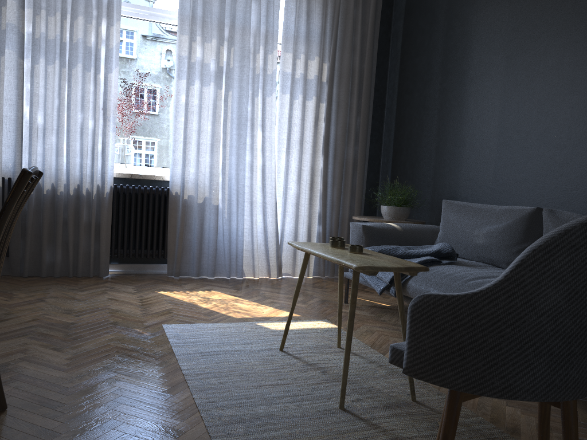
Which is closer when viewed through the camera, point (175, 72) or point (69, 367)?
point (69, 367)

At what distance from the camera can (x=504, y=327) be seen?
3.76 feet

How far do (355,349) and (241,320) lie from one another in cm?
76

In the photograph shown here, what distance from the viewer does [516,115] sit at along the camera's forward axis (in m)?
3.43

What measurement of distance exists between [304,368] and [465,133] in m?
2.48

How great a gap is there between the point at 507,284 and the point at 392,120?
395 centimetres

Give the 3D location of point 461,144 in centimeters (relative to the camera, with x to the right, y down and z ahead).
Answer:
(130, -65, 395)

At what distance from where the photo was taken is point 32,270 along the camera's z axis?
3.87 metres

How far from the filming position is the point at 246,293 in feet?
12.5

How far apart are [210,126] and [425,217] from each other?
198 centimetres

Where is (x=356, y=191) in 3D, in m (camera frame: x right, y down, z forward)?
(0.59, -0.34, 4.75)

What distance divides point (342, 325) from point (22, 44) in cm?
302

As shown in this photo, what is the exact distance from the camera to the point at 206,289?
3860mm

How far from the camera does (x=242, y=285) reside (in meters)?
4.11

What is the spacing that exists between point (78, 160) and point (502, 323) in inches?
140

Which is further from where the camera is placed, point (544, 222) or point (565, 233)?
point (544, 222)

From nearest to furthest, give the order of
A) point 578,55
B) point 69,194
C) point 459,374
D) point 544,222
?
point 459,374 < point 544,222 < point 578,55 < point 69,194

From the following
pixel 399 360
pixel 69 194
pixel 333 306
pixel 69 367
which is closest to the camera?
pixel 399 360

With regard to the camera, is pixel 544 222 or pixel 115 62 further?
pixel 115 62

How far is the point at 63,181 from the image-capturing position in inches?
151

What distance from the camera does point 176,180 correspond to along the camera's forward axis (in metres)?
4.18

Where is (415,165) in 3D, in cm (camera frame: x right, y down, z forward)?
(108, -55, 450)

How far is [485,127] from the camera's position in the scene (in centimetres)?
370
